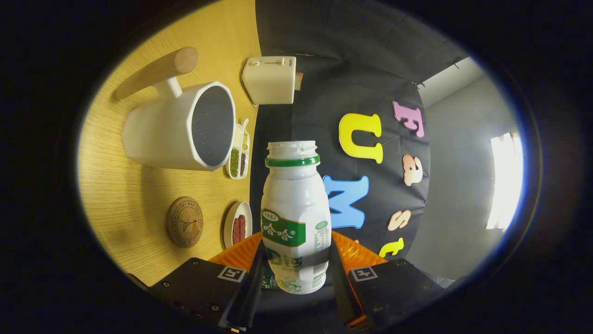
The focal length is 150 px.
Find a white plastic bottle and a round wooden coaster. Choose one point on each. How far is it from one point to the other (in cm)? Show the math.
White plastic bottle: pixel (295, 223), depth ~ 8.7 cm
Round wooden coaster: pixel (184, 223), depth ~ 15.5 cm
Difference in the image plane ~ 16.5 cm
Depth difference = 15.5 - 8.7 = 6.8 cm
Total distance = sqrt(difference in the image plane**2 + depth difference**2) = sqrt(16.5**2 + 6.8**2) = 17.8 cm
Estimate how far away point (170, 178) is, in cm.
14.0
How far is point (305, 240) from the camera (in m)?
0.090
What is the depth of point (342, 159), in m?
0.611
